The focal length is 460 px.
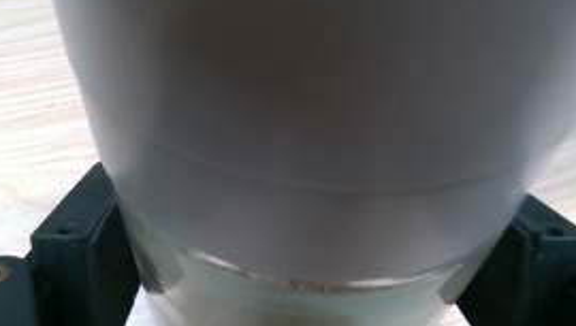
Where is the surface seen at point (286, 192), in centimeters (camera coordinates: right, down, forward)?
(0.0, 0.3, 5.1)

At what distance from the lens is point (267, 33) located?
0.04 meters

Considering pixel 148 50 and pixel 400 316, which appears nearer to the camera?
pixel 148 50

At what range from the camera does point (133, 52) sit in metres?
0.04

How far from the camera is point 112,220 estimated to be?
3.03 inches

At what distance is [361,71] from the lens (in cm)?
4.2

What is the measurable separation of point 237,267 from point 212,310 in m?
0.01

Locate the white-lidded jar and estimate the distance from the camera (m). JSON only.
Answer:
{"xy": [329, 171], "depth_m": 0.049}

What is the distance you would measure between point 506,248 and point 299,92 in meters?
0.06

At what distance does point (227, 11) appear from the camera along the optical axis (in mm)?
40

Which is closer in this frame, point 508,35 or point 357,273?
point 508,35

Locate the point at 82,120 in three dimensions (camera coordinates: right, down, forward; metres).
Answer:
(-0.082, -0.017, 0.177)

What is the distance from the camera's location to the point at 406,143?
4.7 centimetres

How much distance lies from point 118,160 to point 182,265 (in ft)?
0.06

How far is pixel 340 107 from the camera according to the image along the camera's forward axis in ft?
0.14

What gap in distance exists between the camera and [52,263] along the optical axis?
0.07 meters

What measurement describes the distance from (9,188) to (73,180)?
0.02m
